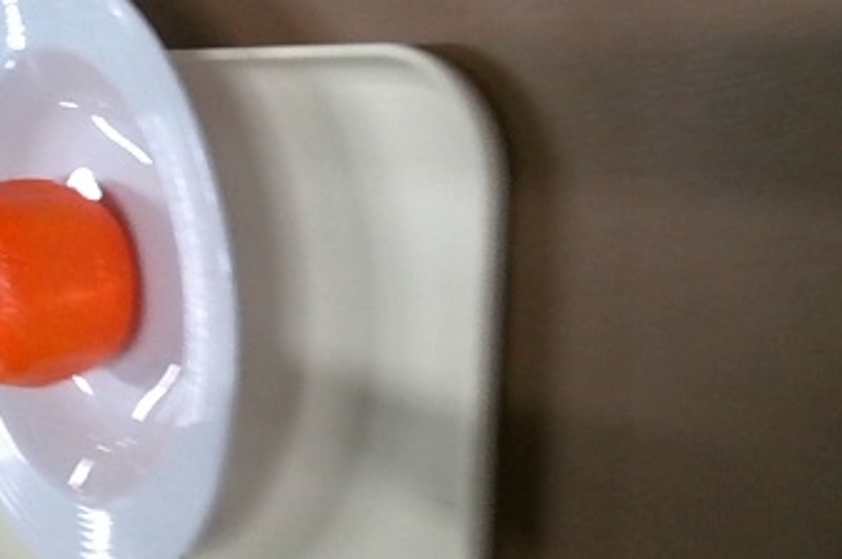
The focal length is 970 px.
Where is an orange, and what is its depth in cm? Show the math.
Pixel: (36, 255)
Endpoints: (38, 180), (38, 385)
Span in pixels = 385 − 180 = 205 px
Actual span ≈ 7.3 cm
Distance = focal length × actual span ÷ span in pixels = 970 × 7.3 ÷ 205 = 34.5 cm
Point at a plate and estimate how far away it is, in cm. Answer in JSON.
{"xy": [58, 86], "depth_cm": 36.9}
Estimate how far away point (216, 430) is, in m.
0.297
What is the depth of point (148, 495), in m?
0.350
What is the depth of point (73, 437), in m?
0.406
